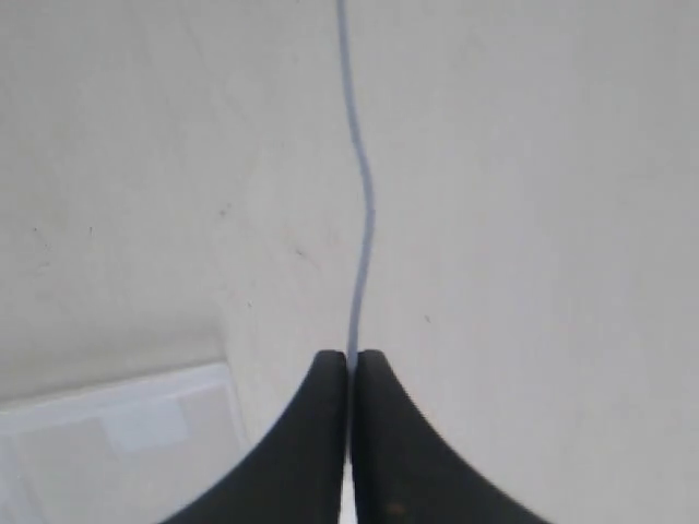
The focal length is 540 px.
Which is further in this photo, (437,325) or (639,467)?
(639,467)

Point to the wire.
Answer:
(367, 206)

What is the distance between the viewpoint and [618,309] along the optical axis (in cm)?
24.1

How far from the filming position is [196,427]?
22.7 centimetres

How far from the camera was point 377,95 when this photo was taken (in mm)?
185

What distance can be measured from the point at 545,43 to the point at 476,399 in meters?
0.153

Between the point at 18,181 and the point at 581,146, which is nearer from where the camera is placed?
the point at 18,181

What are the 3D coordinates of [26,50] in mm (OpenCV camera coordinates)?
(-96, -57, 163)

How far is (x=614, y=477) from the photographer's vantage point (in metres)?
0.282

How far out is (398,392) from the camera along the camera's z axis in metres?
0.096

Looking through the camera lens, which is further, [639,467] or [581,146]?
[639,467]

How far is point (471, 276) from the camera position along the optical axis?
221 millimetres

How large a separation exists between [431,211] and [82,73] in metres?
0.127

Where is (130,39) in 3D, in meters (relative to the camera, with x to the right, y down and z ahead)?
(-0.066, -0.061, 0.166)

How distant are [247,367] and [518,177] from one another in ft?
0.431

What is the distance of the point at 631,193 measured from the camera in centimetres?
21.8

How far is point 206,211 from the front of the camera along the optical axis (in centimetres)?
19.2

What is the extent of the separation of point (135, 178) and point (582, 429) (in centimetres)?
23.3
